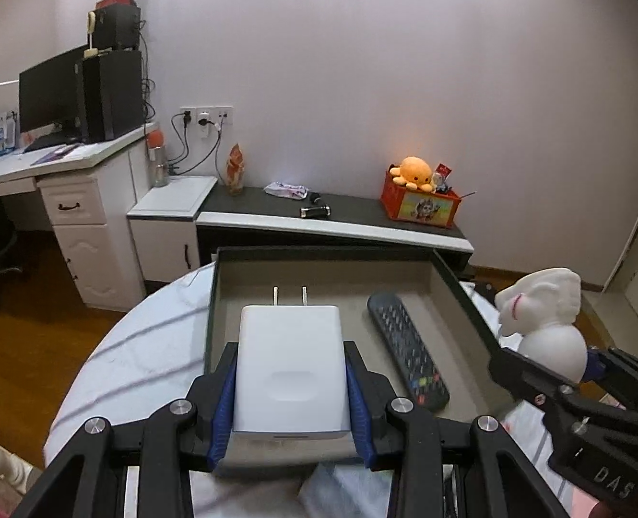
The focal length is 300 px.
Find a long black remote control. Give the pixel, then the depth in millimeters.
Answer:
(407, 349), 287 millimeters

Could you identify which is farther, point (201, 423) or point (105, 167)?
point (105, 167)

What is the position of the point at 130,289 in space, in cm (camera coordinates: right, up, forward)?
(-80.3, -12.5, 107.3)

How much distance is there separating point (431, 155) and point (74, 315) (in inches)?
74.71

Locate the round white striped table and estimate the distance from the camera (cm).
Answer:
(136, 342), 25.5 cm

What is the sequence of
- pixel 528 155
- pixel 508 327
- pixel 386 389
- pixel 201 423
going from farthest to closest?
pixel 528 155 → pixel 508 327 → pixel 386 389 → pixel 201 423

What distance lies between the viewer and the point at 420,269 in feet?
1.278

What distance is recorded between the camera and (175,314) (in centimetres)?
29.7

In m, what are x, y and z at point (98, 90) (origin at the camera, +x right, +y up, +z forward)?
(-0.785, 0.648, 0.728)

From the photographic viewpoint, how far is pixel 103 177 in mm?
800

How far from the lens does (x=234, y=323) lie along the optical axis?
0.303m

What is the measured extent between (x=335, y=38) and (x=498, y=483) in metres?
1.374

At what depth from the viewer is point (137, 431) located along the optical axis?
0.198 ft

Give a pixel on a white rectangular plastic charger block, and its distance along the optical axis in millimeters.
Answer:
[290,366], 100 millimeters

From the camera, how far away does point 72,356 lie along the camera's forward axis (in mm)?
856

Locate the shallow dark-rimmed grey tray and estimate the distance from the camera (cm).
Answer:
[328, 253], 35.3 cm

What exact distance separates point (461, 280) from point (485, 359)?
1.075m

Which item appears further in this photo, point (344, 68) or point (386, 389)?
point (344, 68)

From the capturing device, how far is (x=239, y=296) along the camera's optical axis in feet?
1.101

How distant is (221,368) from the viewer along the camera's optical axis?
9.5 centimetres

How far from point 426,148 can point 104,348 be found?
145.6 centimetres
